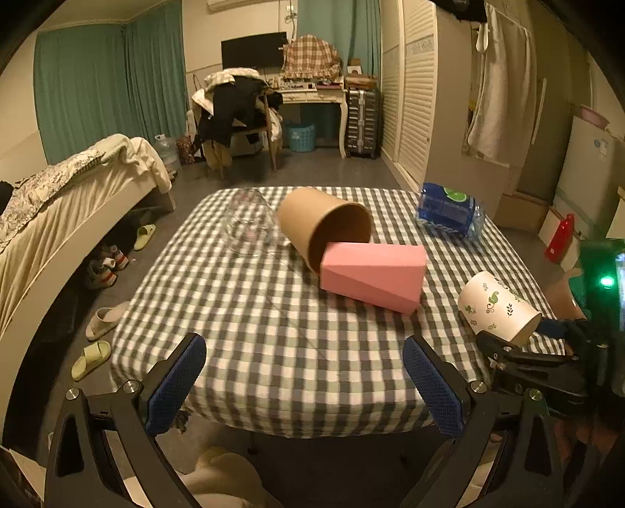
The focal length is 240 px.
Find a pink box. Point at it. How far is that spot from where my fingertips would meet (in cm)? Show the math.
Where the fingertips would meet: pixel (303, 330), depth ≈ 13.1 cm
Pink box: pixel (378, 274), depth ≈ 20.8 cm
Forward = object depth - fingertip depth = 20.8 - 13.1 = 7.7 cm
Right of the fingertips ≈ 6.7 cm
Down from the fingertips ≈ -2.9 cm
Distance = √(forward² + right² + down²) = √(7.7² + 6.7² + (-2.9)²) = 10.6 cm
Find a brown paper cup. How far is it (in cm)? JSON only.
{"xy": [313, 217], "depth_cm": 23.4}
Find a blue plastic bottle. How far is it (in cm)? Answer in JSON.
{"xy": [445, 208], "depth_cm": 30.5}
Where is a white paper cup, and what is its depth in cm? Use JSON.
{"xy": [489, 306], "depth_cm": 17.4}
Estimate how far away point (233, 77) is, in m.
1.185
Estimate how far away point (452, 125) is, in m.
0.924
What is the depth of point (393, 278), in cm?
20.3
